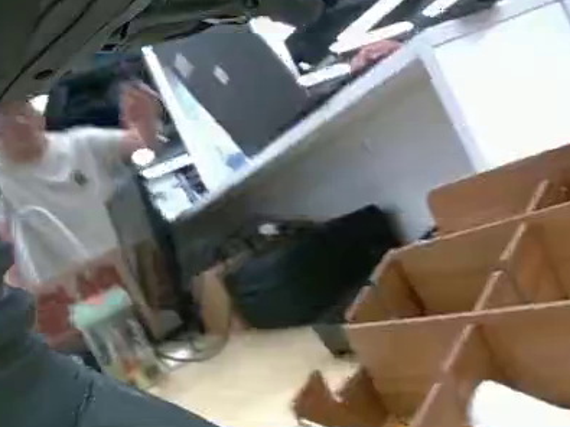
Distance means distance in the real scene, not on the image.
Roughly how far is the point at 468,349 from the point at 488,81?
35.0 cm

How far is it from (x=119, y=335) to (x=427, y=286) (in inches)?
34.49

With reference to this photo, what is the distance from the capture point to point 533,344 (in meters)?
0.215

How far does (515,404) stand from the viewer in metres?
0.210

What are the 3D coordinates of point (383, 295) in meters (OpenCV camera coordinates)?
(0.054, 0.045, 0.340)

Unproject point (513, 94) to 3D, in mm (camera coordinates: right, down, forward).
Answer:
(204, -107, 530)

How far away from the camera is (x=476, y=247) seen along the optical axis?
0.289 m

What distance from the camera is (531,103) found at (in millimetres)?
536

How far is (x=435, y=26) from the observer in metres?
0.513

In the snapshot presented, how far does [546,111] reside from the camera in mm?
542

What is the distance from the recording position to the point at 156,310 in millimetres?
1500

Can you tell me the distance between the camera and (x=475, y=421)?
0.744 ft

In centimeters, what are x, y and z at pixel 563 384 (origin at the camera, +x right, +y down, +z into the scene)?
(9.9, 6.2, 21.0)

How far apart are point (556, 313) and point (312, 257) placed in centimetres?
80.6

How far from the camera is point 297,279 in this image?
0.992m
